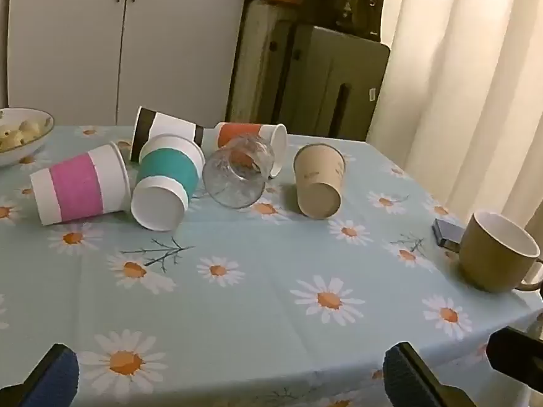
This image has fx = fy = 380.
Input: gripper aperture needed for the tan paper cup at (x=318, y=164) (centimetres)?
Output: 5.6
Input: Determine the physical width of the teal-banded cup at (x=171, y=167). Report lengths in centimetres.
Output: 5.7
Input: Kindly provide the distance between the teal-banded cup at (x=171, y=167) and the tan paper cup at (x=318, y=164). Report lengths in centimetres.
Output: 18.6
